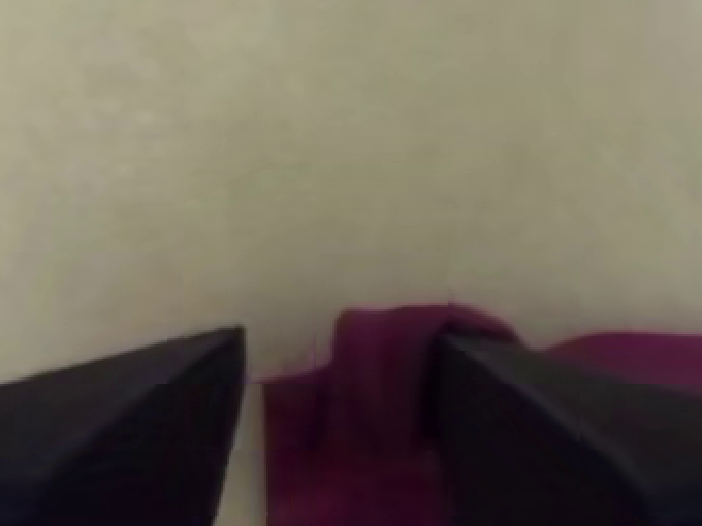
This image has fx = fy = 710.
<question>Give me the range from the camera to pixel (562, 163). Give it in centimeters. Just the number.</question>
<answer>17.2</answer>
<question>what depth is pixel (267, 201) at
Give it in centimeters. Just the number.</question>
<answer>15.4</answer>
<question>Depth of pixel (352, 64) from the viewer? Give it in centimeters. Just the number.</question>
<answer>16.2</answer>
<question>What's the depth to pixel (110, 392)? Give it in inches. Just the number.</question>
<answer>2.8</answer>
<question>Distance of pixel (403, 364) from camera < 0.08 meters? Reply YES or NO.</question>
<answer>NO</answer>
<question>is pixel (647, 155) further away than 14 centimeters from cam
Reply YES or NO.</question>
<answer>YES</answer>
